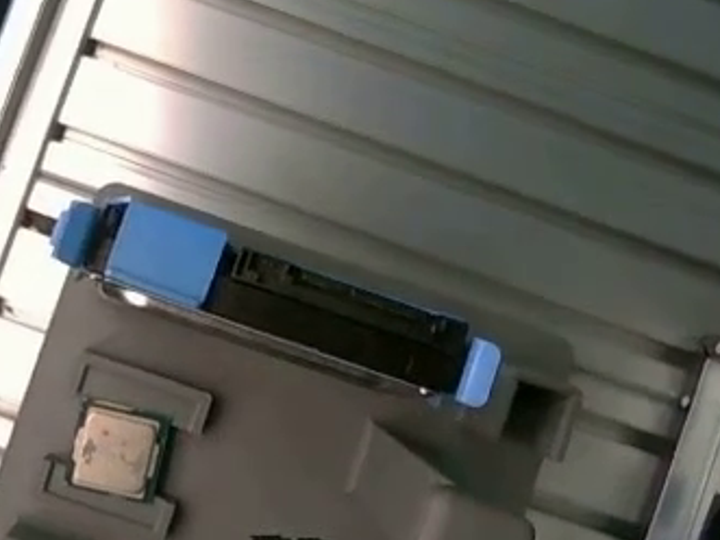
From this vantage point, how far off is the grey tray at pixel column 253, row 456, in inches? 14
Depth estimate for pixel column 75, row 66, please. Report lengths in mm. 364
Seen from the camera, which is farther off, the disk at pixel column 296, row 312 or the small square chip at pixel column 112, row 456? small square chip
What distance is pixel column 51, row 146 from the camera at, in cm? 36
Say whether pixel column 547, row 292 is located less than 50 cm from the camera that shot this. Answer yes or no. Yes
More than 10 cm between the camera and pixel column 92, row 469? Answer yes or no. Yes
